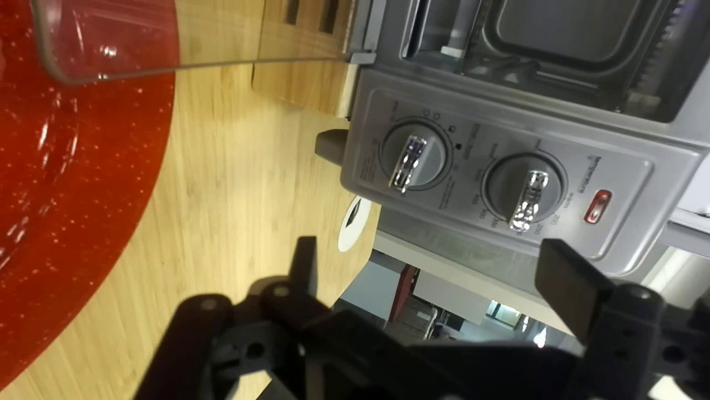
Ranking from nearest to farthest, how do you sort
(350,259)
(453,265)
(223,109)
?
1. (223,109)
2. (350,259)
3. (453,265)

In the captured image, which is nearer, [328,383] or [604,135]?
[328,383]

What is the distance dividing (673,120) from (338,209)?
0.33 metres

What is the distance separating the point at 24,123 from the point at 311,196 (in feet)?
0.85

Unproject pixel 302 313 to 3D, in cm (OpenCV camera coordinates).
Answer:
(-1.4, 2.9, 10.5)

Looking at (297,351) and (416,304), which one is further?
(416,304)

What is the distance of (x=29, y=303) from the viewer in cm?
16.7

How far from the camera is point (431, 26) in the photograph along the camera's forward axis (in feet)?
0.96

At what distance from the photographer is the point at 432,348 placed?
3.71 inches

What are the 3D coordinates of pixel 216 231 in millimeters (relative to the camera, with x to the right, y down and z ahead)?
(-98, 21, 288)

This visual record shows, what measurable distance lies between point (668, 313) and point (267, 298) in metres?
0.11

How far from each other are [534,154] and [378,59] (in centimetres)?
9.9

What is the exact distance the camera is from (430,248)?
291.7cm

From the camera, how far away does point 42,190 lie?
16.5 centimetres

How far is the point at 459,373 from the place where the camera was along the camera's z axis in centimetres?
8.3

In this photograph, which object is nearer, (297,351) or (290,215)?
(297,351)

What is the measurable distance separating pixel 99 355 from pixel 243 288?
5.09 inches

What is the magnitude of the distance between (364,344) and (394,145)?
159mm

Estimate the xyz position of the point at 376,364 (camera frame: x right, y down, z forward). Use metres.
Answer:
(0.004, 0.032, 0.081)

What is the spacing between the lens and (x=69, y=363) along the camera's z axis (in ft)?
0.71

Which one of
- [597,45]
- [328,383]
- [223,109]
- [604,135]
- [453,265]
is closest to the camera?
[328,383]

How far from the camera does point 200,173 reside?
25.2cm

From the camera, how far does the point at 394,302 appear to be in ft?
10.58
